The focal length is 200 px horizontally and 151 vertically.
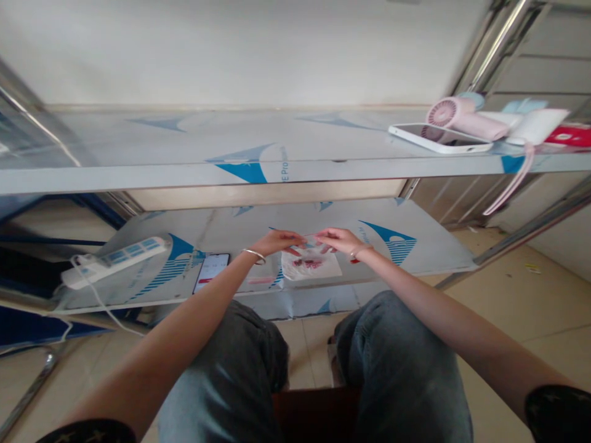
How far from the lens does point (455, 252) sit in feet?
1.948

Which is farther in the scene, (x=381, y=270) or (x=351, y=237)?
(x=351, y=237)

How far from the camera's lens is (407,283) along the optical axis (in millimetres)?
283

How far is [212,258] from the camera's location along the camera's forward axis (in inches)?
24.66

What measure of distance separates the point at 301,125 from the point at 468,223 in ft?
5.534

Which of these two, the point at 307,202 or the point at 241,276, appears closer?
the point at 241,276

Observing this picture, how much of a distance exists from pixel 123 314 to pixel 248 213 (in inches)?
27.27

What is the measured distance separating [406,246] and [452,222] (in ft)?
3.844

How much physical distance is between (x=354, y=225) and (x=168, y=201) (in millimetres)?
776

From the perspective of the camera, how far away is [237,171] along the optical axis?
222 mm

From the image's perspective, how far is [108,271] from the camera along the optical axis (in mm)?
576

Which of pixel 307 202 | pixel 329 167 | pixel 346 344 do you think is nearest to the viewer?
pixel 329 167

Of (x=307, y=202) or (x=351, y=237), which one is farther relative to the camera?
(x=307, y=202)

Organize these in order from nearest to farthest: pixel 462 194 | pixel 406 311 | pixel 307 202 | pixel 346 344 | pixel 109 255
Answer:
pixel 406 311 < pixel 346 344 < pixel 109 255 < pixel 307 202 < pixel 462 194

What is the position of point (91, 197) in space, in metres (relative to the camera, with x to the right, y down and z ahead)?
(-0.707, -0.110, 0.742)

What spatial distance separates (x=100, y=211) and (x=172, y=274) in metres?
0.474

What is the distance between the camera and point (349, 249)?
0.369 metres

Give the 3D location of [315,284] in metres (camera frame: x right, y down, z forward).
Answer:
(0.059, 0.240, 0.554)

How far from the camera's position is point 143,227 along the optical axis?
0.773m

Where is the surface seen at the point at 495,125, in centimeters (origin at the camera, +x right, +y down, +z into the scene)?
(30.2, -19.4, 27.6)

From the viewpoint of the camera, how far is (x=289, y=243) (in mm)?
412

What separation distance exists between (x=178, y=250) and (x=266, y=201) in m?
0.407

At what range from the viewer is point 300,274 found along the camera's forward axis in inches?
22.54
